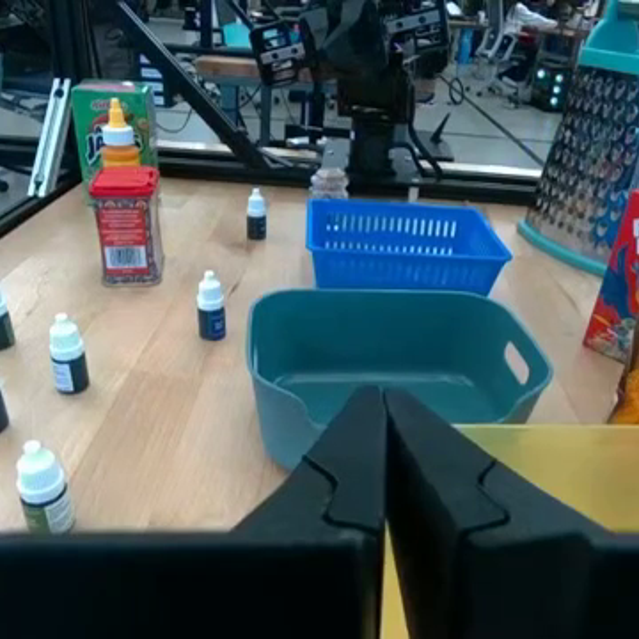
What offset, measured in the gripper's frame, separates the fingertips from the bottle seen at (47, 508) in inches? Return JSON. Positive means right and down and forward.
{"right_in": -5.1, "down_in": 4.1, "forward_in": 4.0}
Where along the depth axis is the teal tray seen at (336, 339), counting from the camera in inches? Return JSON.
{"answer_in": 14.2}
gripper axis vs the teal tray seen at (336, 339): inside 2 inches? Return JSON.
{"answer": false}
